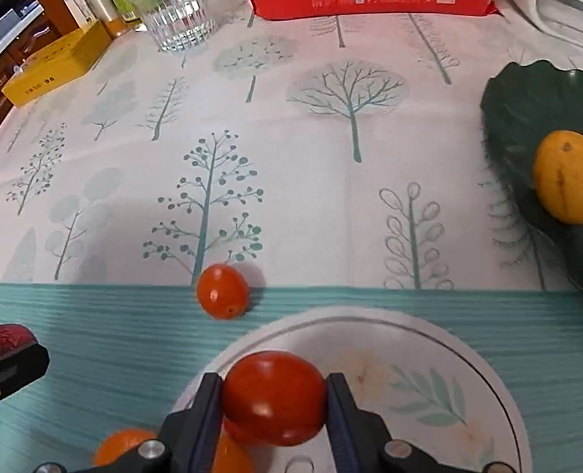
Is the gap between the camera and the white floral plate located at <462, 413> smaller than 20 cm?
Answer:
yes
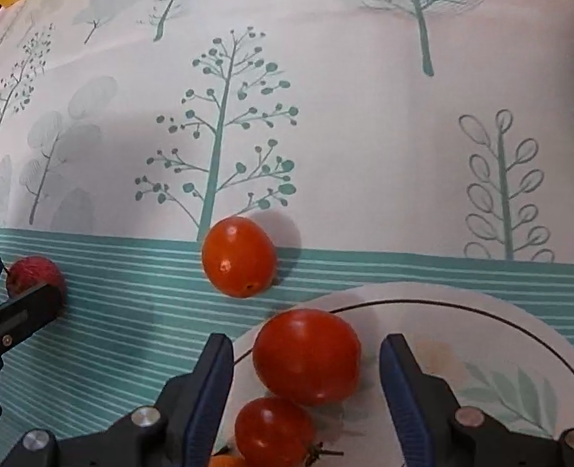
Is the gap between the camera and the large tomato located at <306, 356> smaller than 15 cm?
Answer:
yes
